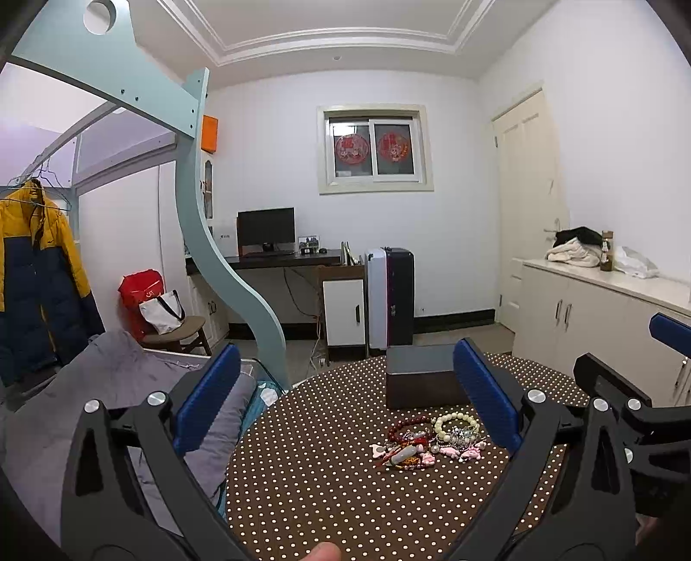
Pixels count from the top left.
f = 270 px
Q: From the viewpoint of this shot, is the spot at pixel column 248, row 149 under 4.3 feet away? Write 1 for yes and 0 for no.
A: 0
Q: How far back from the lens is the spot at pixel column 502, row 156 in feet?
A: 6.7
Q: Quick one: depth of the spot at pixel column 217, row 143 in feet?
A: 7.1
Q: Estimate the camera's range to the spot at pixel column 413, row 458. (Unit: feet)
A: 0.8
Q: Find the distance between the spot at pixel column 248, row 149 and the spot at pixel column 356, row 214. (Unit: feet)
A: 3.8
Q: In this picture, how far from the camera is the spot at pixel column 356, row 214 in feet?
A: 7.5
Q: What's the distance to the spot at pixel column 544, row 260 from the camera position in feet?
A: 4.1
